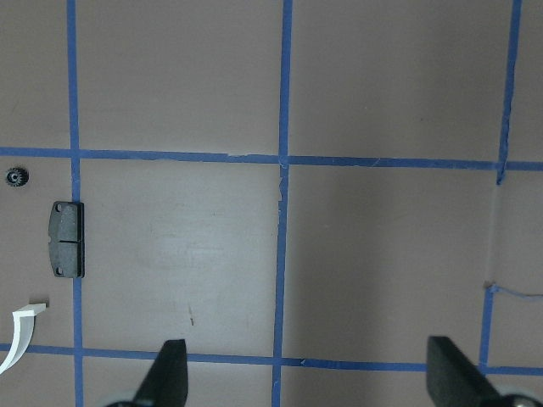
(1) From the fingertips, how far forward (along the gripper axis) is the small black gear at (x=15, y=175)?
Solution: 299 millimetres or so.
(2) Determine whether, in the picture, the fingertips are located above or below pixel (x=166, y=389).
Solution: The fingertips appear above pixel (x=166, y=389) in the picture.
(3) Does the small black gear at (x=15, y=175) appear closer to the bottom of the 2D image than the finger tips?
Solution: No.
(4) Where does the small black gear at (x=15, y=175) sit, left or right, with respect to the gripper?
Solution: My answer: left.
